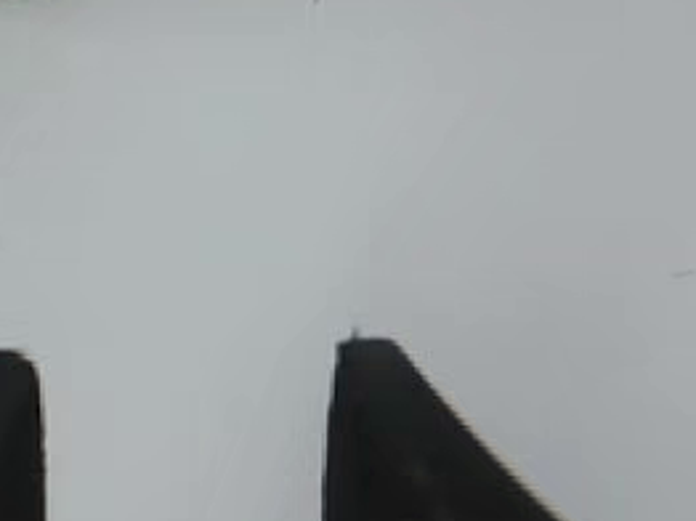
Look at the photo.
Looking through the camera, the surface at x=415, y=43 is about 434mm away.
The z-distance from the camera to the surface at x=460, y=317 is 382mm.
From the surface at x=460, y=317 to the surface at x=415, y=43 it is 103mm.
